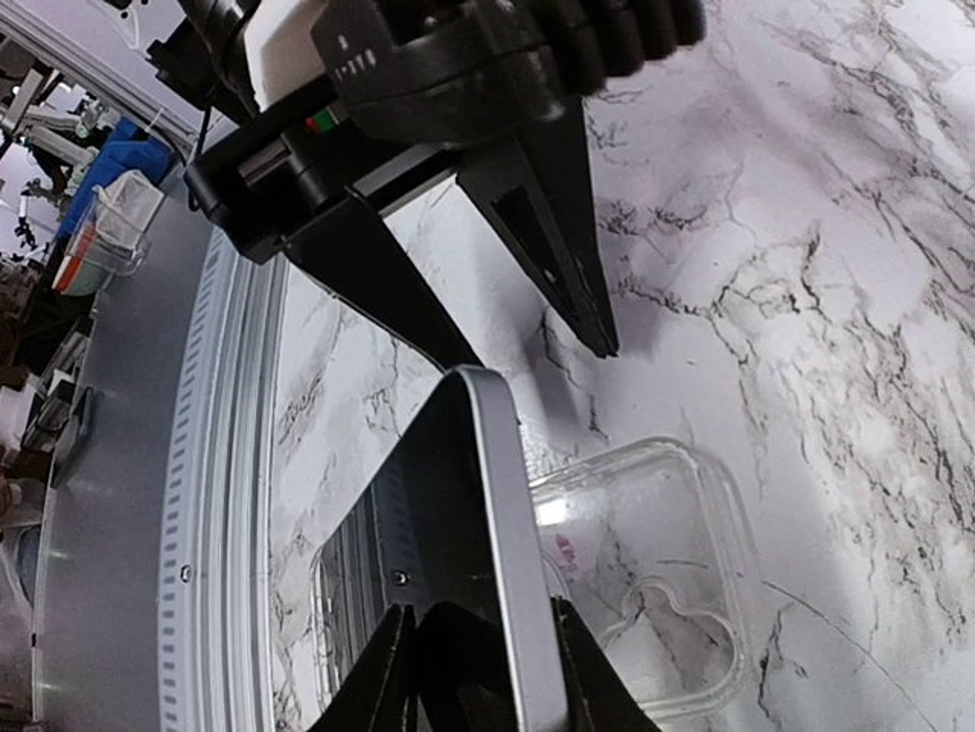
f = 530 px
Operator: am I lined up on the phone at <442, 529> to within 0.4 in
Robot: no
